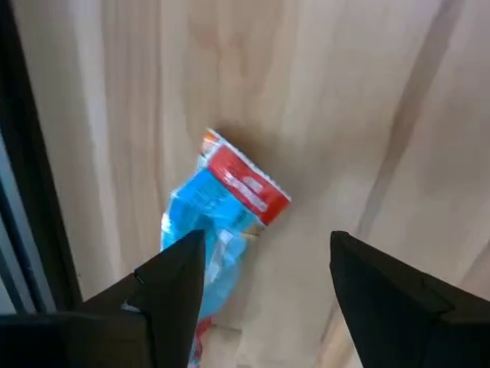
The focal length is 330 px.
<question>My hand camera: how far up or down to the stray blue-wrapped granola bar at 218,209 from my aim?</question>
<answer>up 0.9 cm</answer>
<question>Could you work out how far sideways the hand must move to line up with the stray blue-wrapped granola bar at 218,209?</question>
<answer>left 1.7 cm</answer>
